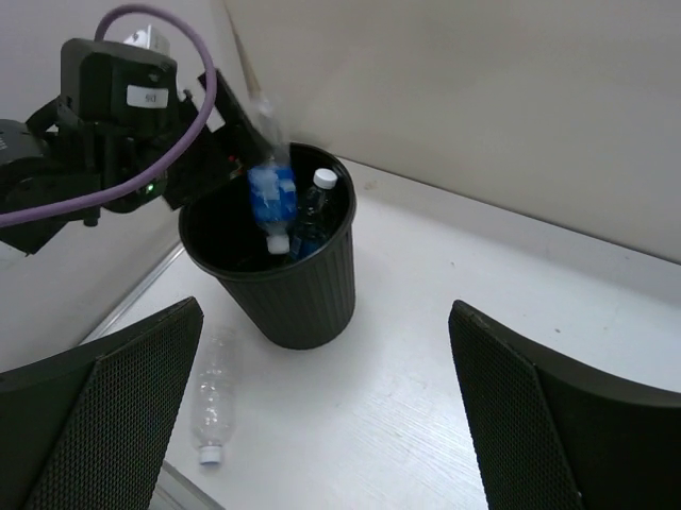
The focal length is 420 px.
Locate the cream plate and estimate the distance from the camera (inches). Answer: I can't answer that: there isn't a cream plate in the photo.
How far is it from the bin near column 298, row 292 over to the spot at pixel column 331, row 72? Answer: Approx. 18.1 inches
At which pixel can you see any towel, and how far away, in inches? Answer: I can't see the towel here.
Of the two, the spot at pixel column 33, row 266 and the spot at pixel column 524, row 64, which one is farther back? Answer: The spot at pixel column 33, row 266
